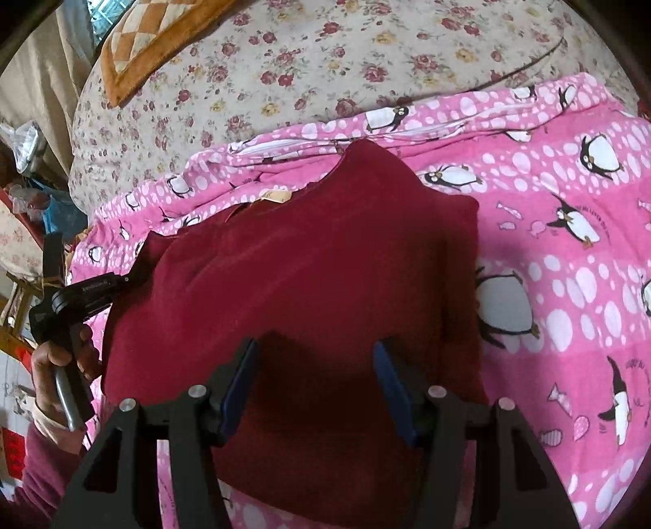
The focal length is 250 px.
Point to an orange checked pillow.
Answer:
(154, 36)

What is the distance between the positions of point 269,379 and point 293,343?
0.89 inches

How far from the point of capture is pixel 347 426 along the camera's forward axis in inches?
3.86

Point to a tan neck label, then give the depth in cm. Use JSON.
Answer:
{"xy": [276, 196], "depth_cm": 25.8}

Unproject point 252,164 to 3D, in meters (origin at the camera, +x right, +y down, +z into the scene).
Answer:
(-0.080, -0.148, 0.293)

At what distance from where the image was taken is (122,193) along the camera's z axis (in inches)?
16.69

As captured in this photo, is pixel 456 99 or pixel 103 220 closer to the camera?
pixel 456 99

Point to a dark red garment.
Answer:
[325,265]

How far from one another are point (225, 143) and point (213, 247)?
179 millimetres

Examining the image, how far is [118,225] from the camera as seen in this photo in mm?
464

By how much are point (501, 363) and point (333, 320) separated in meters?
0.093

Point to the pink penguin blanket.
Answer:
(570,285)

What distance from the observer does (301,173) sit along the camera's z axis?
275 millimetres

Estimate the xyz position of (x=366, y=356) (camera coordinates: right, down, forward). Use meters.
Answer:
(0.025, 0.037, 0.112)

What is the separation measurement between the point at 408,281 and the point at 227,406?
0.329 feet

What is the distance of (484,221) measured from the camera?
0.147 metres

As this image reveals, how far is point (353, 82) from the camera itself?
0.217 m

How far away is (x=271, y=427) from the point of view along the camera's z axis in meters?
0.104

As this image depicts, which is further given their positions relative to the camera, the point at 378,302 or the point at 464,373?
the point at 378,302

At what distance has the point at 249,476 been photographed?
0.090 metres

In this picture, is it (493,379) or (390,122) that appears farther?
(390,122)
